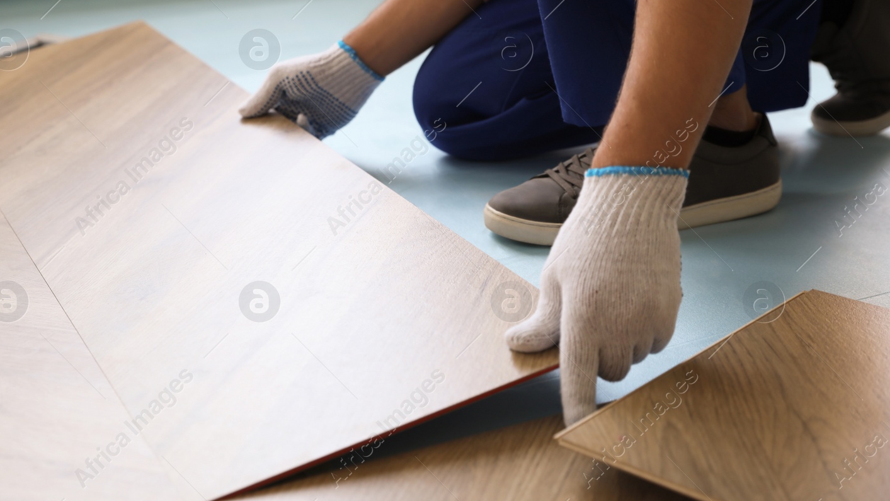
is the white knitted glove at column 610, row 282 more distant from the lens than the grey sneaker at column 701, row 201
No.
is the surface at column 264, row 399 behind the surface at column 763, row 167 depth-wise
No.
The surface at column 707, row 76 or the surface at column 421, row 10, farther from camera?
The surface at column 421, row 10.
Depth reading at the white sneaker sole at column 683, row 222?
Roughly 4.2 feet.
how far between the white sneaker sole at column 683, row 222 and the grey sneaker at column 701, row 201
Roughly 0.1 feet.
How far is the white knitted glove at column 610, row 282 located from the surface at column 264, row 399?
Roughly 0.8 feet.
